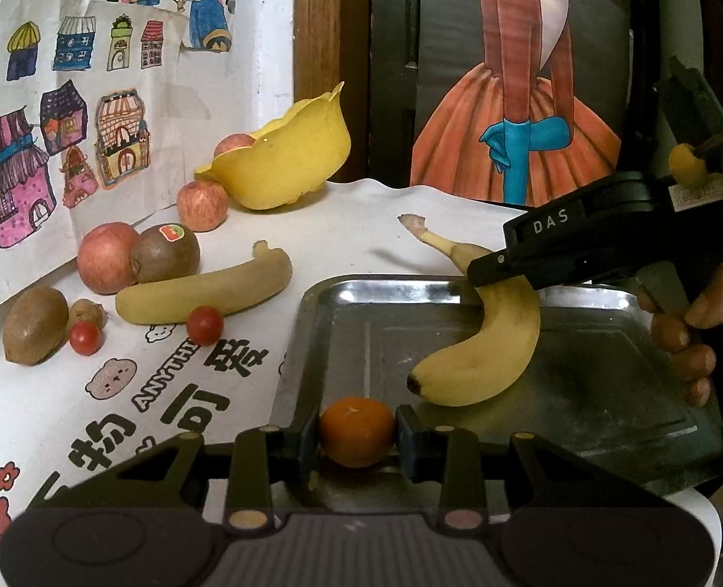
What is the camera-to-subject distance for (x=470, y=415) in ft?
0.590

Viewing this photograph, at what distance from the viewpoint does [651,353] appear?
21.7 centimetres

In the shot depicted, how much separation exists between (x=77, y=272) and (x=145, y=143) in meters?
0.164

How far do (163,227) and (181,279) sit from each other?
0.203 ft

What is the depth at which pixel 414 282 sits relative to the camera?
0.902 ft

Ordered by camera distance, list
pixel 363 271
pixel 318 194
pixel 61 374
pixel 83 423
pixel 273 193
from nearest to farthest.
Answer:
1. pixel 83 423
2. pixel 61 374
3. pixel 363 271
4. pixel 273 193
5. pixel 318 194

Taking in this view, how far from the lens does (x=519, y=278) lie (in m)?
0.226

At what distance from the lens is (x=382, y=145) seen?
30.92 inches

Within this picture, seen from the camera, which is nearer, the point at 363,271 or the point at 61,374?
the point at 61,374

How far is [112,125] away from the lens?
0.284m

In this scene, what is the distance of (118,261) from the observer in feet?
0.841

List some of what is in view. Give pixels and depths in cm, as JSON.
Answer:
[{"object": "banana", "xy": [490, 357], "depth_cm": 18.1}, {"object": "tray", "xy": [575, 397], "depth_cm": 18.7}, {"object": "orange", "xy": [356, 430], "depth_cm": 12.9}]

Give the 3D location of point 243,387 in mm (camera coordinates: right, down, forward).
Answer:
(-66, 52, 193)

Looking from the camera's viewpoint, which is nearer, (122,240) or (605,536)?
(605,536)

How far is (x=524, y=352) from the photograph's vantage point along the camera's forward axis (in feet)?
0.628

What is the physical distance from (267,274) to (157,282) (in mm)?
91

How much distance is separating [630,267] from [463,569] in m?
0.193

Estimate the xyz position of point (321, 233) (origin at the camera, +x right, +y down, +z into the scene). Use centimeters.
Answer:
(-4.3, -6.6, 39.6)
